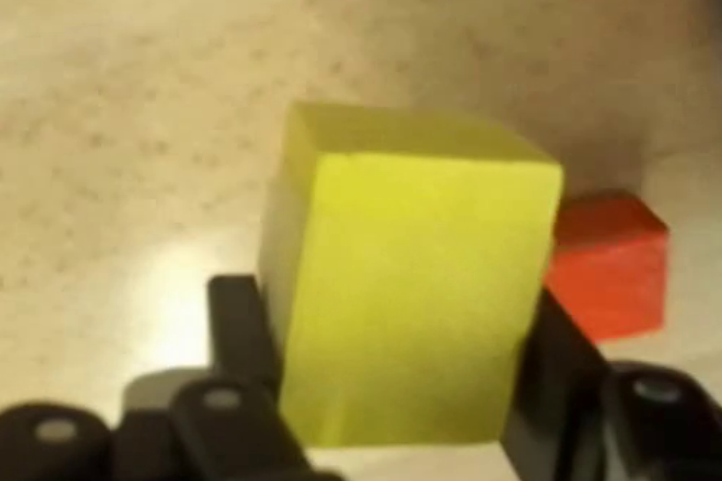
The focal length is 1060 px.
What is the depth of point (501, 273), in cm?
14.9
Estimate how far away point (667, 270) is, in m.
0.255
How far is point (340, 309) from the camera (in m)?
0.148
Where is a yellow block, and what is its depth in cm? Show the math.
Location: (419, 280)
Edge pixels: (377, 445), (427, 113)
Apparent size = √((427 − 377)² + (445 − 113)²) = 336 px
True size ≈ 5.1 cm
Depth = focal length × true size / apparent size = 1060 × 5.1 / 336 = 16.1 cm
